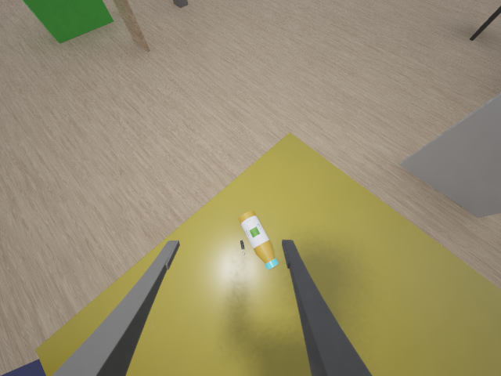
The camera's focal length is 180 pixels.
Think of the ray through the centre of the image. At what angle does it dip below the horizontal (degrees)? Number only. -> 66
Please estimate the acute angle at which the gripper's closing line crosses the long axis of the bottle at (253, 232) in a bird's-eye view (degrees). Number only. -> 63
